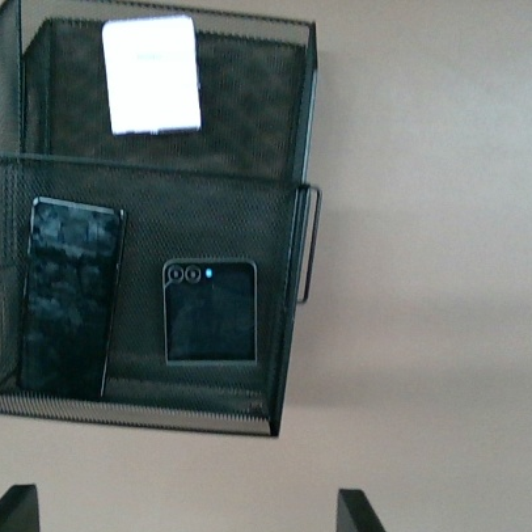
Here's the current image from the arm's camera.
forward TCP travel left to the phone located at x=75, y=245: 9.2 in.
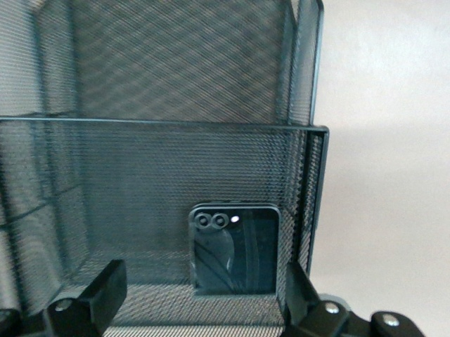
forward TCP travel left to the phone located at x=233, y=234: 2.0 in.
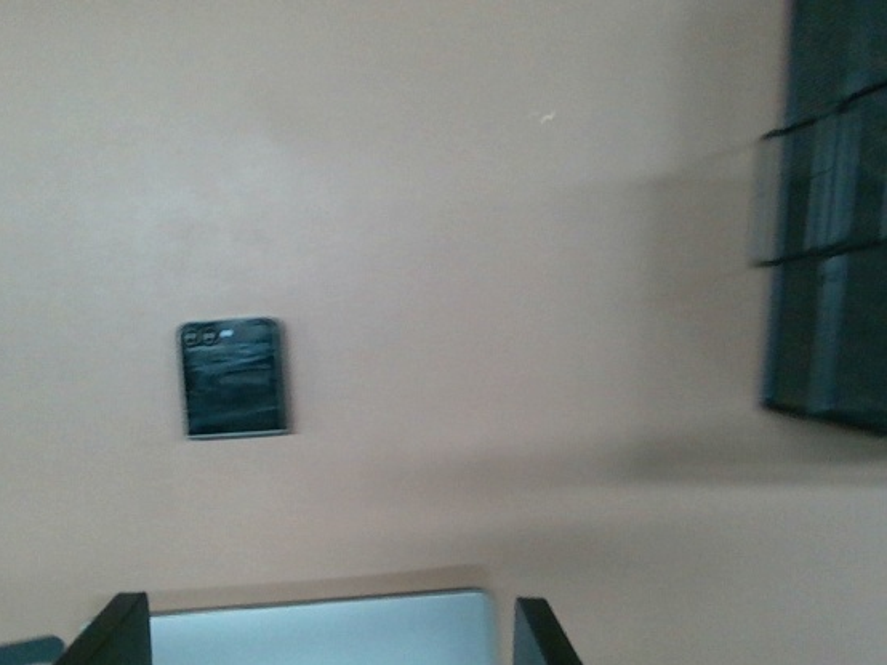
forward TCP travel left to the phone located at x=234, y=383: 11.3 in.
